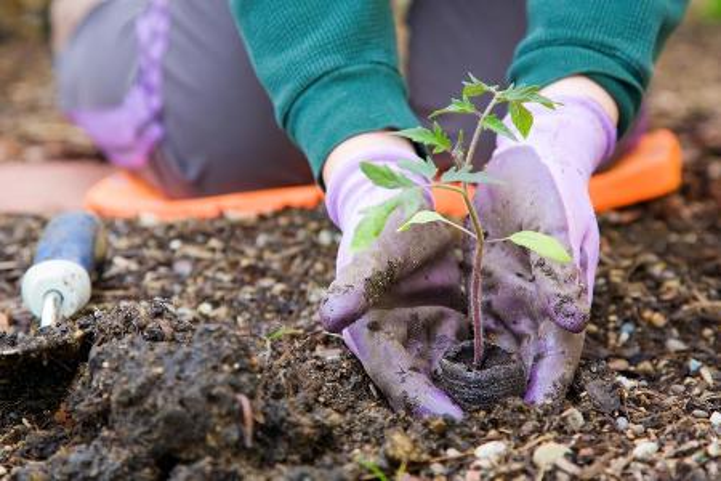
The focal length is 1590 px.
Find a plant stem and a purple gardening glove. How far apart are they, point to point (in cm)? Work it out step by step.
Plant stem: at (478, 249), depth ≈ 86.8 cm
Purple gardening glove: at (551, 209), depth ≈ 93.9 cm
Difference in the image plane ≈ 5.4 cm
Depth difference = 93.9 − 86.8 = 7.1 cm
Total distance = √(difference in the image plane² + depth difference²) = √(5.4² + 7.1²) = 8.9 cm
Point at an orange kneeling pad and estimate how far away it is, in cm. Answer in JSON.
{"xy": [604, 188], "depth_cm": 132.5}
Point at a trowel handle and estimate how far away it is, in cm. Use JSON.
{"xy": [64, 266], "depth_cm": 106.4}
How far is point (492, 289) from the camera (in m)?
0.98
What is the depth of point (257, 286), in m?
1.16
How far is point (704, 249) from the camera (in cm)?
124.7
